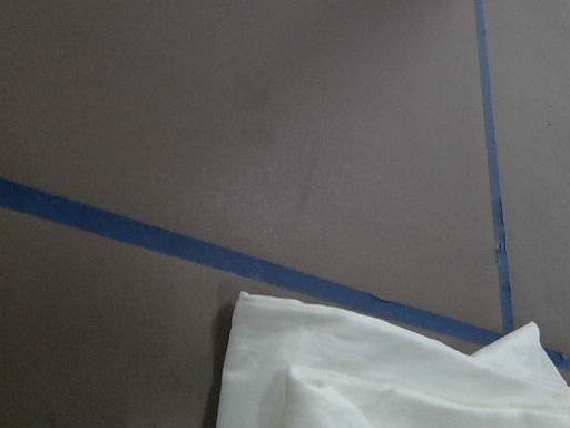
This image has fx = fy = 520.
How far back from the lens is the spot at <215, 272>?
roughly 0.214 metres
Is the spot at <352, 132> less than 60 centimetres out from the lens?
yes
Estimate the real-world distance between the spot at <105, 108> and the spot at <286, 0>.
roughly 0.135 metres
